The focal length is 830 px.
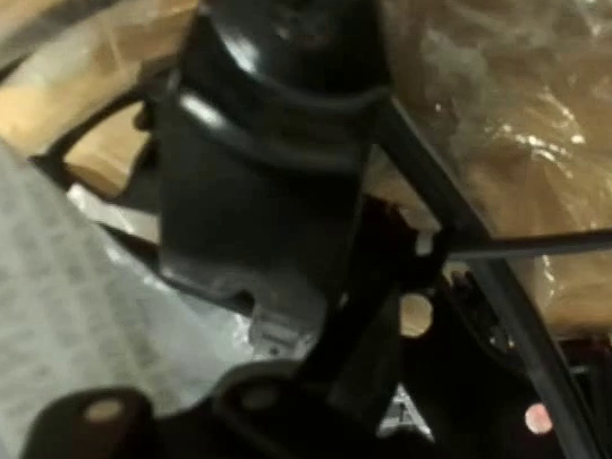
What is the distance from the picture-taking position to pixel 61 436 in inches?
4.22

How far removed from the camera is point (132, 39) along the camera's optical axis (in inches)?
7.13

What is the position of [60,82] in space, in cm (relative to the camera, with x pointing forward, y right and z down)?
(19.8, -5.3, -3.3)

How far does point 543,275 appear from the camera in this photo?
0.204 metres

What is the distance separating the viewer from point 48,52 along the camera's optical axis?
190 mm

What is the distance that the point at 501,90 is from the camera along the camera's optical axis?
16.0 centimetres

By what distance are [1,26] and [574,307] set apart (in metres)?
0.148

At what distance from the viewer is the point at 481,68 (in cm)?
15.8

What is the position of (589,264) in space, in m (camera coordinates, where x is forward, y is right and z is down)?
(0.197, 0.070, 0.009)

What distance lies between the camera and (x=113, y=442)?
10.5cm

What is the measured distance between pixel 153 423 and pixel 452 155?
0.095m

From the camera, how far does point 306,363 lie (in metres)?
0.121
